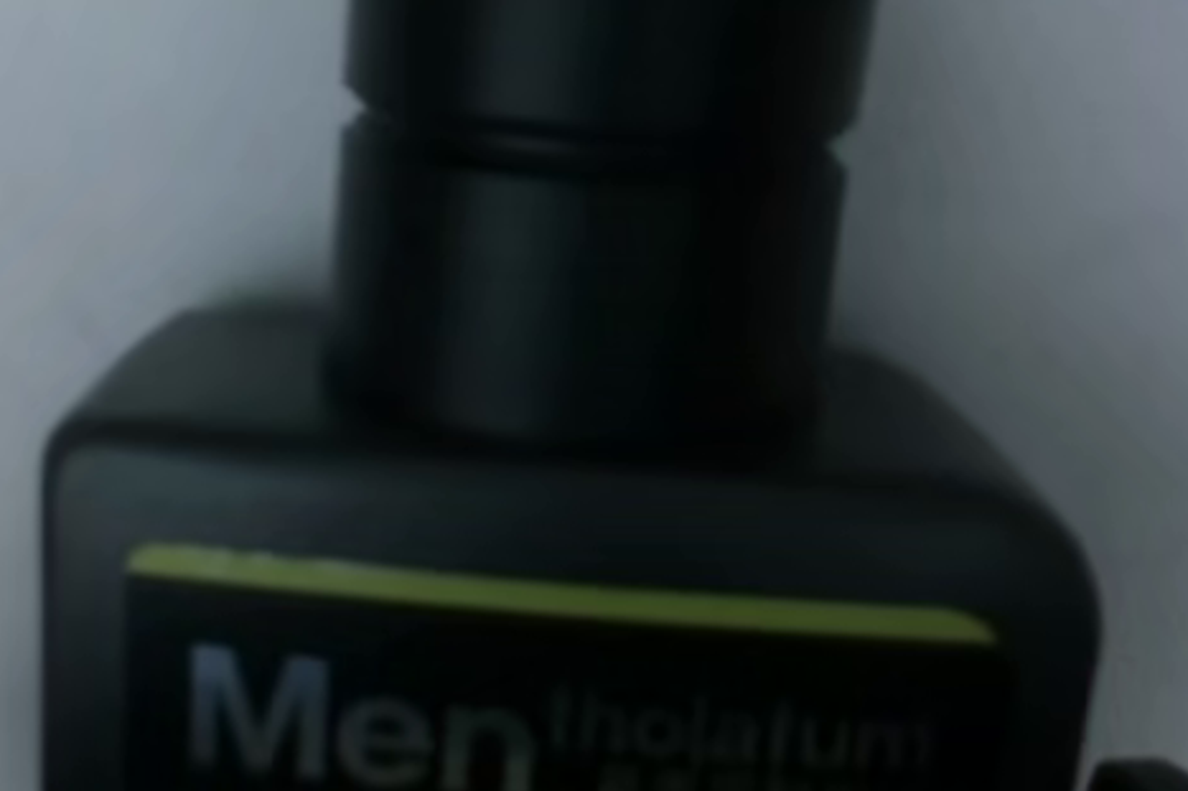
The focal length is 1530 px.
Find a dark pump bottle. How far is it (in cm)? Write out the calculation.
Pixel: (568, 672)
Edges: (65, 426), (1044, 510)
Apparent size = √((1044 - 65)² + (510 - 426)²) = 983 px
Real size ≈ 6.4 cm
Distance = focal length × real size / apparent size = 1530 × 6.4 / 983 = 10.0 cm
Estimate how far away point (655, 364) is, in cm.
10.2
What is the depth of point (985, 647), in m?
0.100
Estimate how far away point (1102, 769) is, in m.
0.115
